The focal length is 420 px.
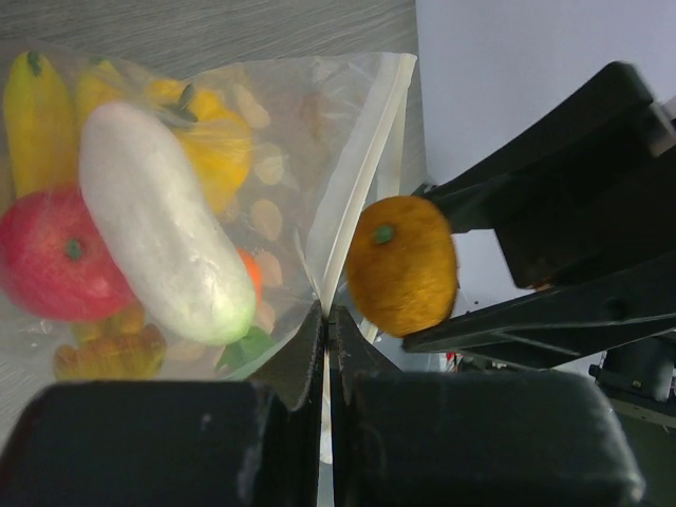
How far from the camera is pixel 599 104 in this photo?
0.540ft

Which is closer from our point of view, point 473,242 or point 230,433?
point 230,433

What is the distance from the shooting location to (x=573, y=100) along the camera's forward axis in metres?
0.17

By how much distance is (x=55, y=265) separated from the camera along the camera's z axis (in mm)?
232

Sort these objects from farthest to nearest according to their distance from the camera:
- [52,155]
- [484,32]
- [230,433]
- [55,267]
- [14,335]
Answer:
[484,32], [14,335], [52,155], [55,267], [230,433]

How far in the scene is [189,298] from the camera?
0.639 ft

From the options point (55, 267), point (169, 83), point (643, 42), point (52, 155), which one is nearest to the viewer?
point (55, 267)

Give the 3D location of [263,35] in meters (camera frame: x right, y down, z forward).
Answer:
(-0.077, -0.224, 0.418)

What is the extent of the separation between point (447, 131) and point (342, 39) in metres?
0.32

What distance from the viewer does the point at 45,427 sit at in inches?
1.22

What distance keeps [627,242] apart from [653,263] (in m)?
0.03

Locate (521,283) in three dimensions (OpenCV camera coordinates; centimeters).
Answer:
(9.5, 1.4, 21.5)

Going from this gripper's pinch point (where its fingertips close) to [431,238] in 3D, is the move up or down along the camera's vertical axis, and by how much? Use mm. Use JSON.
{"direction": "up", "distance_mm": 25}

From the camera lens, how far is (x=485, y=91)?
69.1 centimetres

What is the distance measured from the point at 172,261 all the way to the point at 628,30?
0.66 metres

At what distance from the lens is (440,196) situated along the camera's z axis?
0.627 ft

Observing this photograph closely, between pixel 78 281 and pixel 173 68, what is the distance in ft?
0.69

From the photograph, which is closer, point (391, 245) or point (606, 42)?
point (391, 245)

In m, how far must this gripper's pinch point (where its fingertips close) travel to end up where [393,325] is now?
0.04

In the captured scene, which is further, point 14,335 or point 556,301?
point 14,335

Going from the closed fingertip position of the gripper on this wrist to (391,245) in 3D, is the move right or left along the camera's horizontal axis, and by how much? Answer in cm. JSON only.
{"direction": "right", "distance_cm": 2.4}

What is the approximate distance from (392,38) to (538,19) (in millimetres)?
212

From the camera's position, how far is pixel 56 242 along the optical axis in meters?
0.23

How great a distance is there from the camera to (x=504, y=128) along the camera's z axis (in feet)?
2.32

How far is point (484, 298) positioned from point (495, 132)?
382mm

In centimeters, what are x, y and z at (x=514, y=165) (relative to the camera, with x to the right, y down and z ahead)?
(7.7, -4.0, 18.1)

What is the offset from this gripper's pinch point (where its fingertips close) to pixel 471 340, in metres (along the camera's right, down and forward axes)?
(0.060, 0.018, 0.027)
